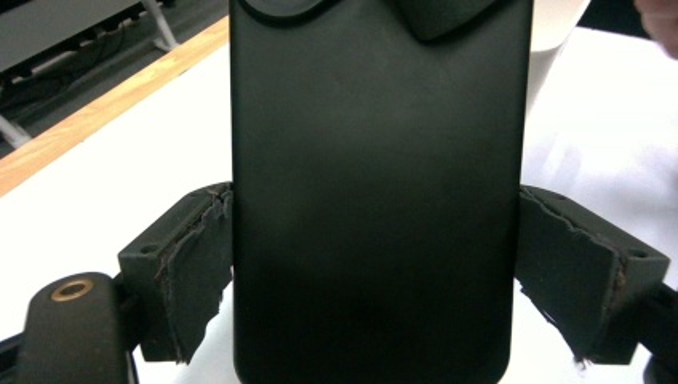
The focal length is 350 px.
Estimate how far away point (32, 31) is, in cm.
128.2
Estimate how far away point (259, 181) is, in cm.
9.1
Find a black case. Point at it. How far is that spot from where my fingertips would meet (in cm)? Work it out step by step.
Where the fingertips would meet: at (368, 215), depth ≈ 11.4 cm
Black case: at (379, 114), depth ≈ 8.8 cm
Forward = object depth - fingertip depth = 8.8 - 11.4 = -2.6 cm
Right of the fingertips ≈ 0.1 cm
Down from the fingertips ≈ -2.7 cm
Distance = sqrt(forward^2 + right^2 + down^2) = sqrt((-2.6)^2 + 0.1^2 + (-2.7)^2) = 3.7 cm
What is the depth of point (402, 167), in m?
0.088
